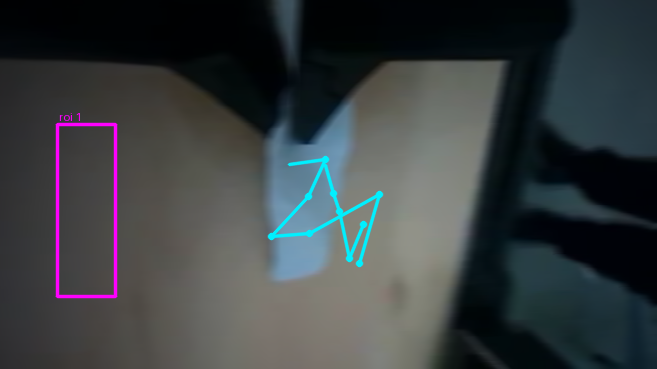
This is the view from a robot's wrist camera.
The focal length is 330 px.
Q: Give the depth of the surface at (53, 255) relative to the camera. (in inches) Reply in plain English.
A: Maybe 4.0 inches.
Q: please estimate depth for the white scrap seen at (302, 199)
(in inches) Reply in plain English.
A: That's 4.4 inches.
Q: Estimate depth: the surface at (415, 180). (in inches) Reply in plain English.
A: Approximately 4.7 inches.
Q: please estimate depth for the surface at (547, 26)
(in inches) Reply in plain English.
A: I'd say 1.4 inches.
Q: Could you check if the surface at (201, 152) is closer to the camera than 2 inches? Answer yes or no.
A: No.
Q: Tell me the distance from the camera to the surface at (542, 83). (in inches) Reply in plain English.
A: It's 4.9 inches away.
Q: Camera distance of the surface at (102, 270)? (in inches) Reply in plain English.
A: Depth: 4.2 inches.
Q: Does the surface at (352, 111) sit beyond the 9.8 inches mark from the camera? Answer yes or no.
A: No.
